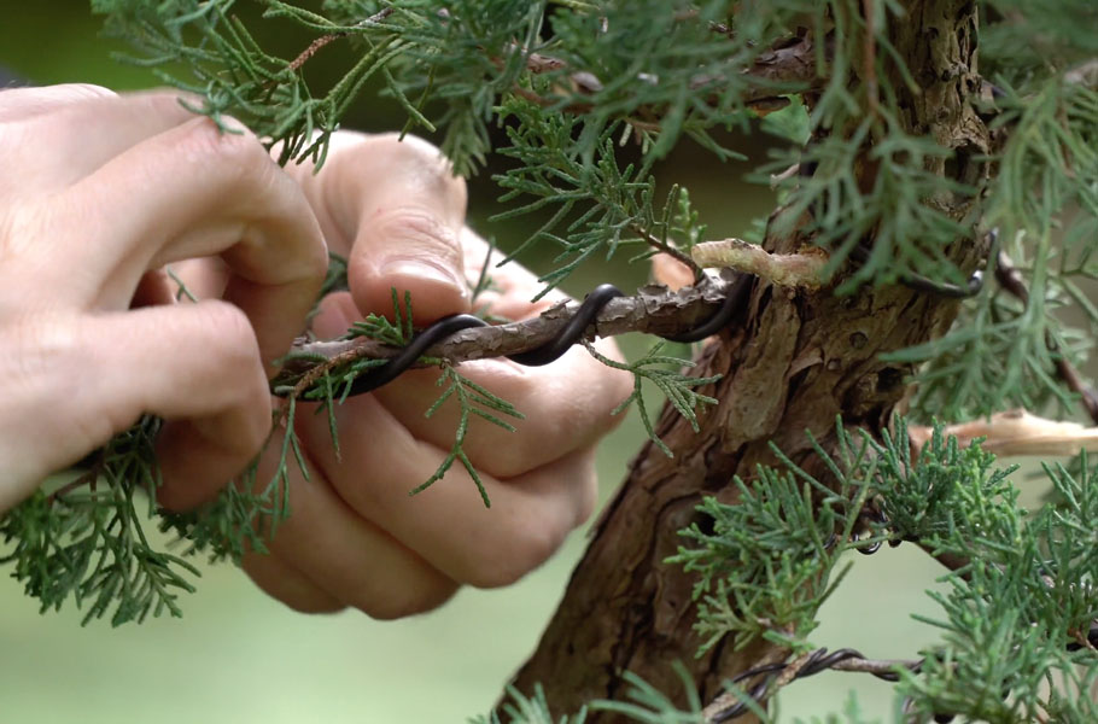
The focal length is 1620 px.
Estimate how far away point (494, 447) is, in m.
0.371
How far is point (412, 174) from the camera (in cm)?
38.1
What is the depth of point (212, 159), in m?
0.290
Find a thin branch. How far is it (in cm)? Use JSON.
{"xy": [526, 332], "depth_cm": 32.9}
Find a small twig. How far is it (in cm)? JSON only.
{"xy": [765, 262], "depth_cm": 31.3}
